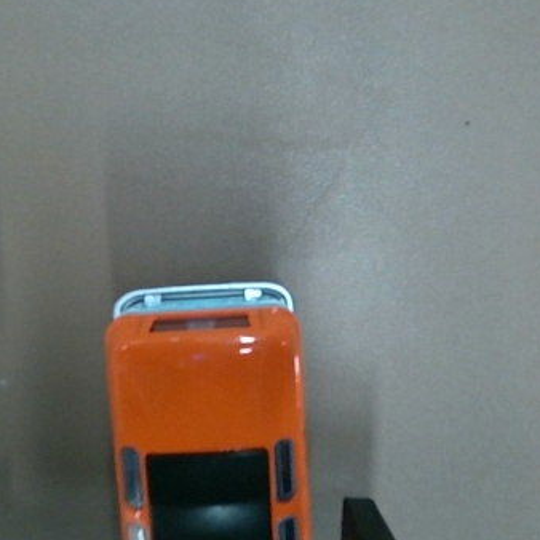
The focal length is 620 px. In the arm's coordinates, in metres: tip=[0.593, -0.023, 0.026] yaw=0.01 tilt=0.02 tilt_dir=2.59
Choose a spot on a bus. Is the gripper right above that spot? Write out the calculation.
Bus: at (206, 478)
Where the gripper would land: (166, 513)
Error right in the image ≈ 0.011 m
Error up in the image ≈ 0.017 m
Image right, in the arm's axes = (cos(yaw), sin(yaw)) = (cos(0.01), sin(0.01)) = (1.000, 0.010)
Image up, in the arm's axes = (-sin(yaw), cos(yaw)) = (-0.010, 1.000)
Move = error right · image right + error up · image up = 0.011 · (1.000, 0.010) + 0.017 · (-0.010, 1.000) = (0.011, 0.017) m
Target = tip + move = (0.593, -0.023) + (0.011, 0.017) = (0.604, -0.006) m
Distance to move = √(0.011² + 0.017²) = 0.02025 m
Lined up (within 0.02 m)? 0.02025 ≥ 0.02, so no
